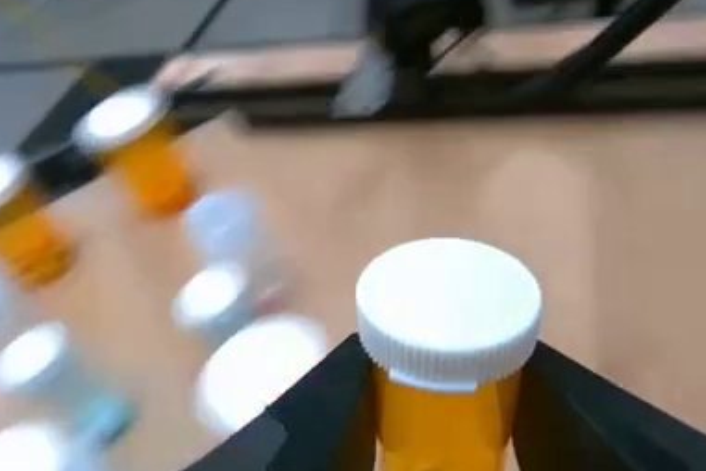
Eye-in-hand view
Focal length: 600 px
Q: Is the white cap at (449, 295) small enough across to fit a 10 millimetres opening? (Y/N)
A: N
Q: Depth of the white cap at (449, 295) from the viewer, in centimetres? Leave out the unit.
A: 8.8
